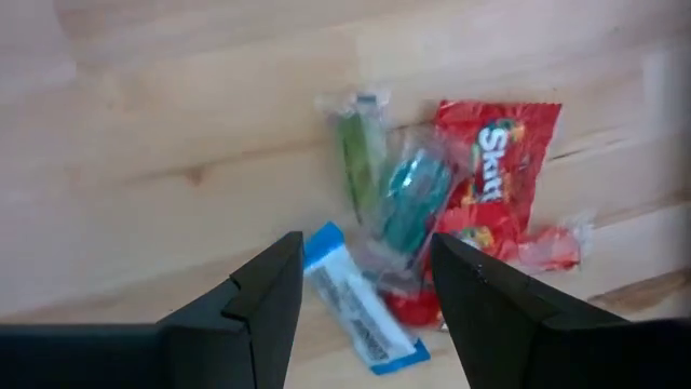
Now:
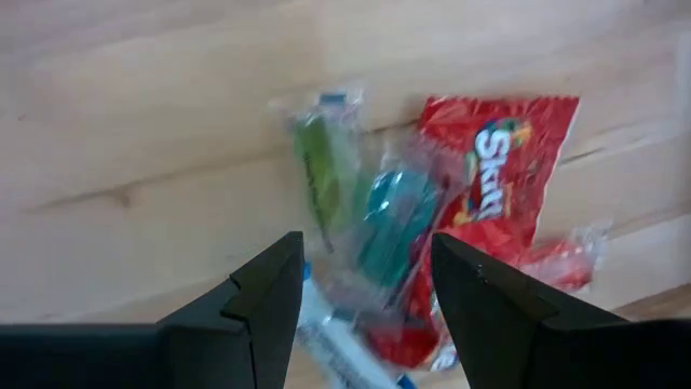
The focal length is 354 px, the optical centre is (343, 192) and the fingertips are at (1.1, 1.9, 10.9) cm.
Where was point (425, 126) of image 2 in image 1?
[439, 124]
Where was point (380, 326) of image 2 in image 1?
[401, 286]
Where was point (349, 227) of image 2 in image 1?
[376, 203]
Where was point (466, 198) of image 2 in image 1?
[472, 183]
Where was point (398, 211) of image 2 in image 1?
[416, 190]
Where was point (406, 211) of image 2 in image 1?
[422, 190]
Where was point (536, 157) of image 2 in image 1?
[528, 152]
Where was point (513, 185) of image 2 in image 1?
[510, 174]
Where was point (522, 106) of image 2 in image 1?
[516, 109]
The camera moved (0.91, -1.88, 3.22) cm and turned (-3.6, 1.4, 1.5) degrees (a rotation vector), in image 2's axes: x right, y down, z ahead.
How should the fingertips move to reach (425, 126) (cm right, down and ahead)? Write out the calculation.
Same point in image 1: (439, 124)
Lens distortion: small
Without the rotation = (439, 124) rotated by (3.6, -1.4, -1.5) degrees = (429, 99)
Disparity in y = 99 − 126 = -27 px
Pixels from centre = 99 − 192 = -93 px
Depth = (focal length × move down − pixels from centre × move ahead) ÷ disparity = (354 × (-1.88) − (-93) × 3.22) ÷ (-27) = (-665.52 − (-299.46)) ÷ (-27) = -366.06 ÷ (-27) = 13.6 cm
Right of the camera = (x − centre x) × depth ÷ focal length = (425 − 343) × 13.6 ÷ 354 = 3.2 cm
Down from the camera = (y − centre y) × depth ÷ focal length = (126 − 192) × 13.6 ÷ 354 = -2.5 cm
From the fingertips = (right, down, depth) − fingertips = (3.2, -2.5, 13.6) − (1.1, 1.9, 10.9) = (2.1, -4.4, 2.7) cm
Would closing now pinch that exact spot? no
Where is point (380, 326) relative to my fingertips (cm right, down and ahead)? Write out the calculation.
Same point in image 1: (401, 286)
Lens distortion: small
Without the rotation = (401, 286) rotated by (3.6, -1.4, -1.5) degrees = (393, 261)
Disparity in y = 261 − 326 = -65 px
Pixels from centre = 261 − 192 = 69 px
Depth = (focal length × move down − pixels from centre × move ahead) ÷ disparity = (354 × (-1.88) − 69 × 3.22) ÷ (-65) = (-665.52 − 222.18) ÷ (-65) = -887.7 ÷ (-65) = 13.7 cm
Right of the camera = (x − centre x) × depth ÷ focal length = (380 − 343) × 13.7 ÷ 354 = 1.4 cm
Down from the camera = (y − centre y) × depth ÷ focal length = (326 − 192) × 13.7 ÷ 354 = 5.2 cm
From the fingertips = (right, down, depth) − fingertips = (1.4, 5.2, 13.7) − (1.1, 1.9, 10.9) = (0.3, 3.3, 2.8) cm
Would closing now pinch that exact spot? no
